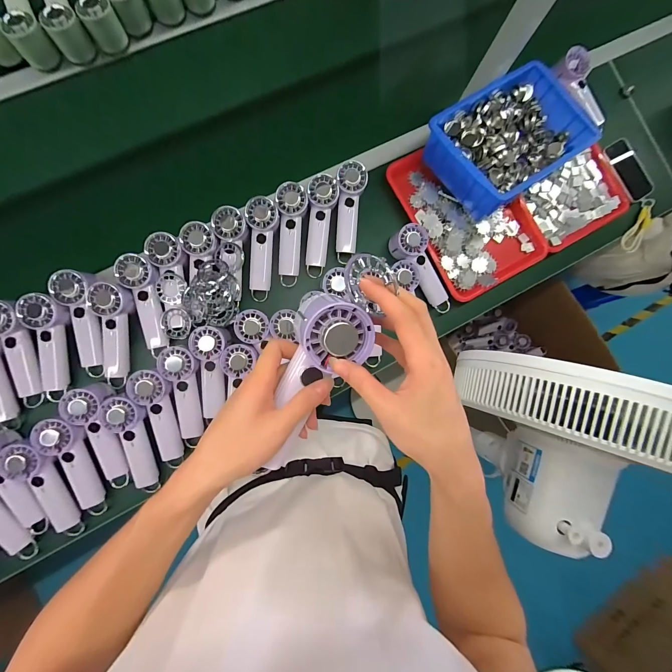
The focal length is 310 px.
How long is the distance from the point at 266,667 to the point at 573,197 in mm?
956

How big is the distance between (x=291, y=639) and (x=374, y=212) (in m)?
0.679

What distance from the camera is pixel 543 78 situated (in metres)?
0.634

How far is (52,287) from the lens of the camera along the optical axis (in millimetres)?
552

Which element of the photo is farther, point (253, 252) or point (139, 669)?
point (253, 252)

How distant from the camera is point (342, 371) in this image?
264 mm

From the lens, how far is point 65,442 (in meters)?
0.546

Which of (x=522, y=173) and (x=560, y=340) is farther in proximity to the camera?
(x=560, y=340)

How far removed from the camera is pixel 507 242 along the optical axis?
709 mm

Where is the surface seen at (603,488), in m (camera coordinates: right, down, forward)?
(0.344, 0.197, 0.404)

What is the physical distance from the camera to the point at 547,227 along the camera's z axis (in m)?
0.715

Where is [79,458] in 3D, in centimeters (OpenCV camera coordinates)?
(-46.0, 22.0, 56.4)

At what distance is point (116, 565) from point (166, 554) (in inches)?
1.43

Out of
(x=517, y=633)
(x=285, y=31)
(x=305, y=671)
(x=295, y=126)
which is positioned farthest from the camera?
(x=285, y=31)

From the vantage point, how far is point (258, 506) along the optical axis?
0.323 meters

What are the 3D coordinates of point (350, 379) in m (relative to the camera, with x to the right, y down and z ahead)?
(0.012, 0.036, 0.260)

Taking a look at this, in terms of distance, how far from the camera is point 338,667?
0.197 m

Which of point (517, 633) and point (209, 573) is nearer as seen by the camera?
point (209, 573)

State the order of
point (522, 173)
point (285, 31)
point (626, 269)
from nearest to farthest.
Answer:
point (522, 173) < point (285, 31) < point (626, 269)

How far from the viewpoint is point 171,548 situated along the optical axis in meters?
0.274

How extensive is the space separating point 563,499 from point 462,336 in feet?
3.236

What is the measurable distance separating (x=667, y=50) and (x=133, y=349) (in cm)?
147.0

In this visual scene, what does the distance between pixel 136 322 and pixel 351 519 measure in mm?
533
